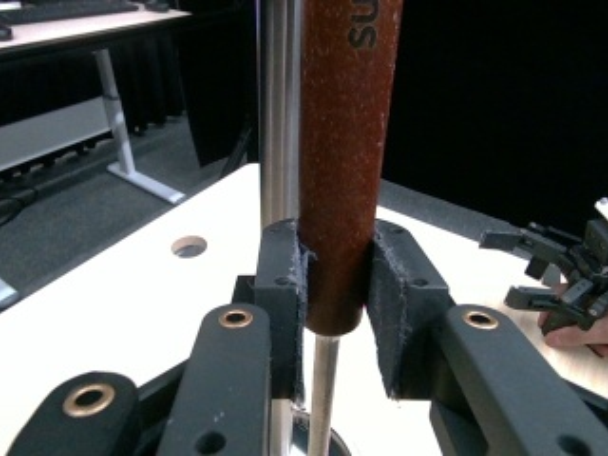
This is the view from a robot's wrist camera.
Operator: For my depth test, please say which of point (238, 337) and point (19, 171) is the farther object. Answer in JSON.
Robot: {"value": "point (19, 171)"}
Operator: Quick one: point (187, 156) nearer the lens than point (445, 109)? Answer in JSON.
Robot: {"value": false}
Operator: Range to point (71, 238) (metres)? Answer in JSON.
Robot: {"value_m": 1.79}
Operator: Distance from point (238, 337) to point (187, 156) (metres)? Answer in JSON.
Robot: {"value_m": 2.55}
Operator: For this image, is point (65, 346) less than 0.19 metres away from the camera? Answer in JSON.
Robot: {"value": false}
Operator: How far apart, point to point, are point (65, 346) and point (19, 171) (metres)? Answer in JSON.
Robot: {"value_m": 2.20}
